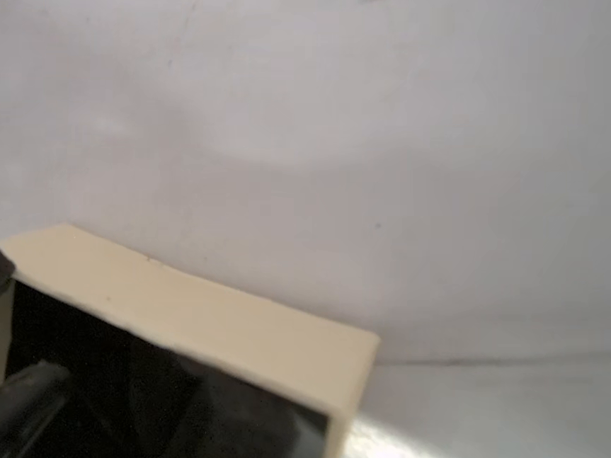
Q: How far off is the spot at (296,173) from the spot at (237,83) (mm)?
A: 22 mm
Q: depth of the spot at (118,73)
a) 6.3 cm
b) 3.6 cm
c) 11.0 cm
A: c
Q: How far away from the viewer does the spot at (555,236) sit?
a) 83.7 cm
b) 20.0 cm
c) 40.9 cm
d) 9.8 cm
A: d
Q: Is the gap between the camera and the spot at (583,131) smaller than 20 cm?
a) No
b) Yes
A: b
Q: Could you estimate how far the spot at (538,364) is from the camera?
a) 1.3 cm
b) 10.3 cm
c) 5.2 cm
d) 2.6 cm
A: b
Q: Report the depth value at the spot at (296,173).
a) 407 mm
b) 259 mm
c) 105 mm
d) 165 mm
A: c
